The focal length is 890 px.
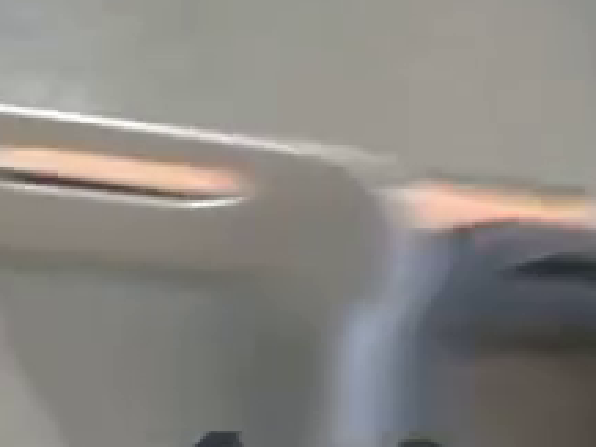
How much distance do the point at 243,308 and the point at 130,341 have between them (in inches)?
1.24

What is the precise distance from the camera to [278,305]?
0.239 meters

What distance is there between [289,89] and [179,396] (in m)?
1.051

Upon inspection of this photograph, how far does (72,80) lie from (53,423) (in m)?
0.991

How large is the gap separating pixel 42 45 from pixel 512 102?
688mm

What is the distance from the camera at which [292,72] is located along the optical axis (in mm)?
1266

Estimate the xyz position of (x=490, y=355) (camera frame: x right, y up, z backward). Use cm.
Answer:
(5.7, -4.0, -26.7)

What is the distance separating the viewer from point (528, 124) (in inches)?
54.11

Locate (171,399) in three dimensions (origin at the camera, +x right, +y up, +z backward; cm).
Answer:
(-3.3, -4.6, -22.8)

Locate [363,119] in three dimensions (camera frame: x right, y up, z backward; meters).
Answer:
(0.090, 0.144, -1.279)

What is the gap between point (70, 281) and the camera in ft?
0.744

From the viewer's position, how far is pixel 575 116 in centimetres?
141.1

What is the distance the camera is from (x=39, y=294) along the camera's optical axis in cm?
22.3

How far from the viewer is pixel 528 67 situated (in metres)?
1.411

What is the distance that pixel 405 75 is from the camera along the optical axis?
1.328 m

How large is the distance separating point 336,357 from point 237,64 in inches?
40.78

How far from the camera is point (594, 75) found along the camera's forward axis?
4.755 feet
